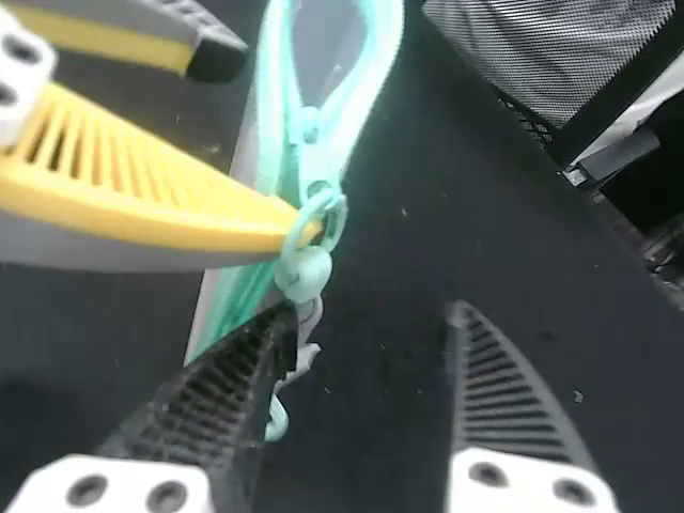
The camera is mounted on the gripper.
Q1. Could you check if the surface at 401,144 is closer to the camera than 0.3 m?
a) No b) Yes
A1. a

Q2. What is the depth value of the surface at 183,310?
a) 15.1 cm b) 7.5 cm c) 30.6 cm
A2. c

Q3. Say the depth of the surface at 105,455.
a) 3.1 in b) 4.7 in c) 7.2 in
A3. a

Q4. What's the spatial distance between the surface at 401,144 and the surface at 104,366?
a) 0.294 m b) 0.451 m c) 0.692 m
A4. a

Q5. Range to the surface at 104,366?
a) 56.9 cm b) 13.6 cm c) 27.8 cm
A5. c

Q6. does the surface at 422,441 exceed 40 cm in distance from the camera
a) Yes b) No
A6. b

